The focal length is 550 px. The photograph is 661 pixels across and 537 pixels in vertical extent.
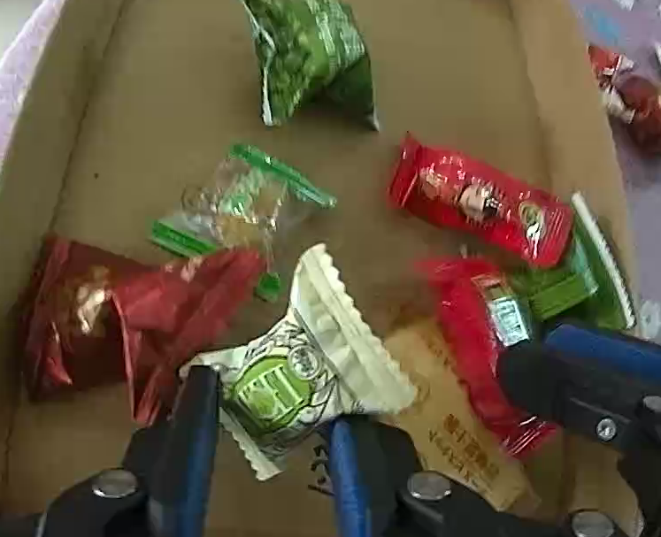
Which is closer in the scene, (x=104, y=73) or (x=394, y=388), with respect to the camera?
(x=394, y=388)

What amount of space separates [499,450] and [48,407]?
5.49 inches

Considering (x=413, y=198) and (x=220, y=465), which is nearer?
(x=220, y=465)

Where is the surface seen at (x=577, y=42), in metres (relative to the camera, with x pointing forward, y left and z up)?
(0.217, -0.116, 0.101)

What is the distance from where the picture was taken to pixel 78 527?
6.6 centimetres

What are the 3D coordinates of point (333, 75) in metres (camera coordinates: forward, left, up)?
(0.171, -0.002, 0.063)

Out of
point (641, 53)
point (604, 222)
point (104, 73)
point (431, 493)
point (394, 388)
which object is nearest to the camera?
point (431, 493)

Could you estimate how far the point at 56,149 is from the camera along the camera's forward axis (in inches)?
5.85

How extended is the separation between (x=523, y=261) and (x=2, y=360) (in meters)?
0.170

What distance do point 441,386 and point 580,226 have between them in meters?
0.081

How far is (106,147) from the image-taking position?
0.544ft

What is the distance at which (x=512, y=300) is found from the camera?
6.52 inches

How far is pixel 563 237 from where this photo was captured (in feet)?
0.602

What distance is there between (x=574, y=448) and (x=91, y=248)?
18.0cm

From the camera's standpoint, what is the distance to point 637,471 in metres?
0.090

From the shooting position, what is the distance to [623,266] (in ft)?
0.597

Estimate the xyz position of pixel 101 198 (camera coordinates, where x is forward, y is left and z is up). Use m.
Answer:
(0.160, 0.072, 0.022)

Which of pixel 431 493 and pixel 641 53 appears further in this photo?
pixel 641 53

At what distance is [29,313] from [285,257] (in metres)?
0.081

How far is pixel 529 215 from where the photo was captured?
0.613 ft

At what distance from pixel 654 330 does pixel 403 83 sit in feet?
0.525

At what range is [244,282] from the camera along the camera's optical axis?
0.138 m

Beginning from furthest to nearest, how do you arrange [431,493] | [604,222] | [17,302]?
[604,222] → [17,302] → [431,493]
